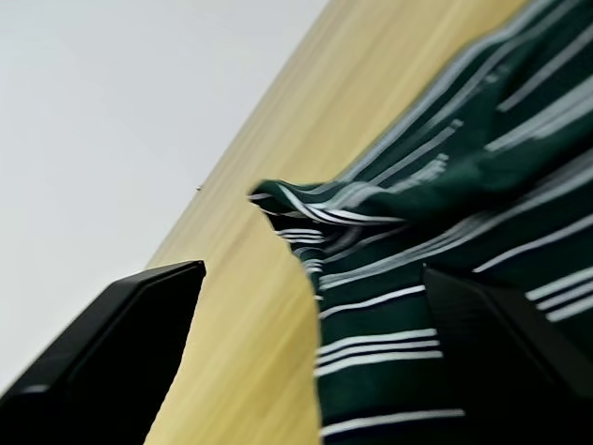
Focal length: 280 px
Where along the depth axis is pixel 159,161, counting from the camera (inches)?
Roughly 27.1 in.
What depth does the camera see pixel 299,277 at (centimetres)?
It's 17.6 cm away.
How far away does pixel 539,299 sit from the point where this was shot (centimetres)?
It's about 8.1 cm away.
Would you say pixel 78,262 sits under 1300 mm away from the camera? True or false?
True.
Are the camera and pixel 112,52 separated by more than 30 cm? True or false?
True.
